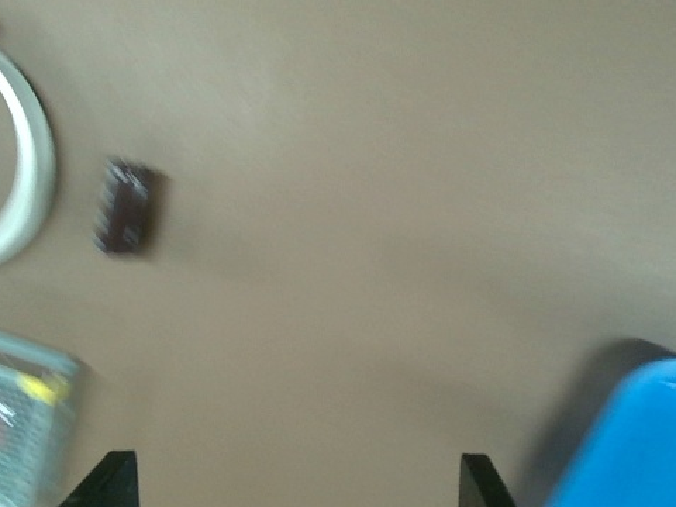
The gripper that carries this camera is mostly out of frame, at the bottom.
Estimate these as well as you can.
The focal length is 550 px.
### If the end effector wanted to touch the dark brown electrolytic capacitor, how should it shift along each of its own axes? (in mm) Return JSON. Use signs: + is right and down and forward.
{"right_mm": -126, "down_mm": -82, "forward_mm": 196}

